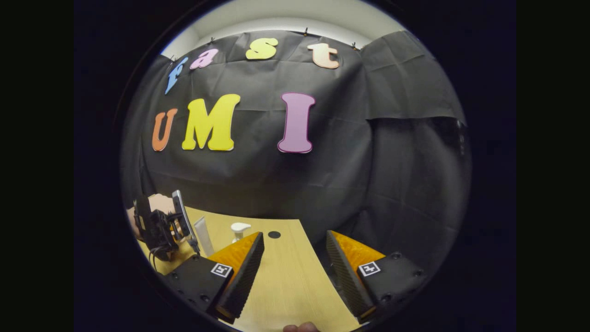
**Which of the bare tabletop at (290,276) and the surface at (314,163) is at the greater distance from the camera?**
the surface at (314,163)

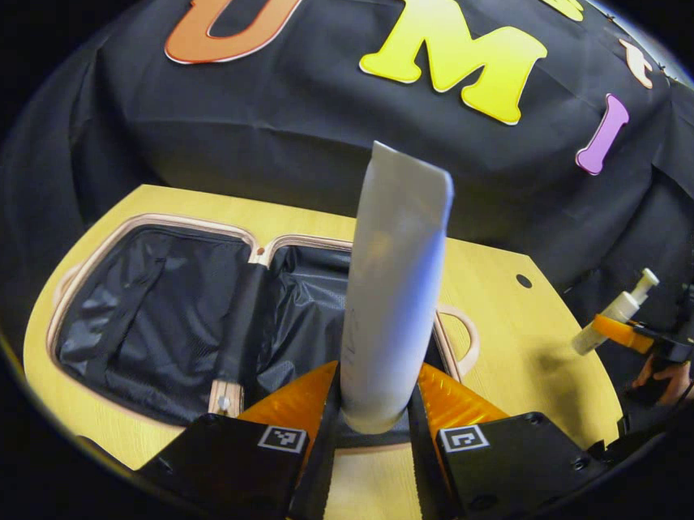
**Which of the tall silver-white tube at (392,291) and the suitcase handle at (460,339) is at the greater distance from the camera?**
the suitcase handle

